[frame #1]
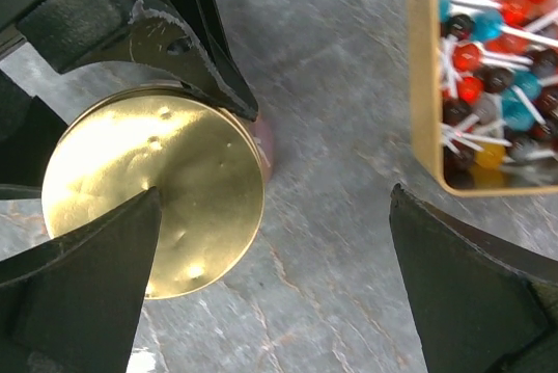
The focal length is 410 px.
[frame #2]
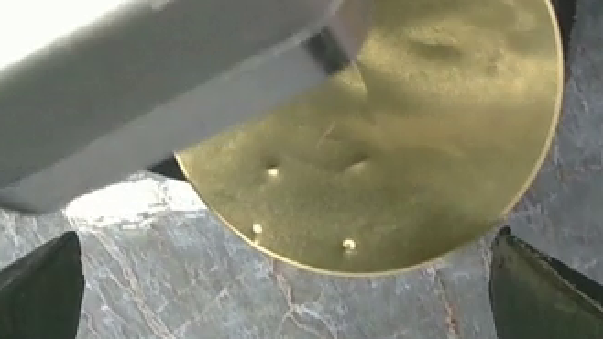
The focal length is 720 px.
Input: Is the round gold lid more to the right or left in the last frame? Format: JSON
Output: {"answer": "right"}
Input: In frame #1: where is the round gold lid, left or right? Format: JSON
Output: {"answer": "left"}
